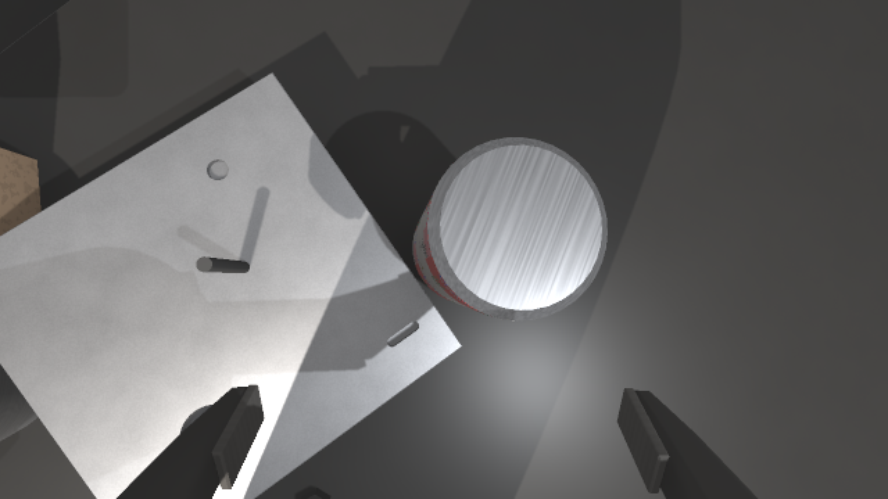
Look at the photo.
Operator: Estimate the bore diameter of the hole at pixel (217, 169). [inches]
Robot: 0.4
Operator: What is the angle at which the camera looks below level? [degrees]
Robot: 83
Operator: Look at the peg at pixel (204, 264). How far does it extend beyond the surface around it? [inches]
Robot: 1.7
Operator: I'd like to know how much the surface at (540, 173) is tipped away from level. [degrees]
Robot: 0
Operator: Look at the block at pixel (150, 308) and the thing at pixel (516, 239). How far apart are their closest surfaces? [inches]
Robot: 0.2
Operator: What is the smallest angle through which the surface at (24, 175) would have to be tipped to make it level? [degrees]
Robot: 90
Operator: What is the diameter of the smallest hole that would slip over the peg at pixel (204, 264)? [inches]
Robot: 0.2
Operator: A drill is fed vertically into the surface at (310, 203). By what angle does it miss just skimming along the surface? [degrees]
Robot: 90
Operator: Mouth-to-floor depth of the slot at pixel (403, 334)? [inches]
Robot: 0.2
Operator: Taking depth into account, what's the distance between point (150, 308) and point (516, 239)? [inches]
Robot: 6.1
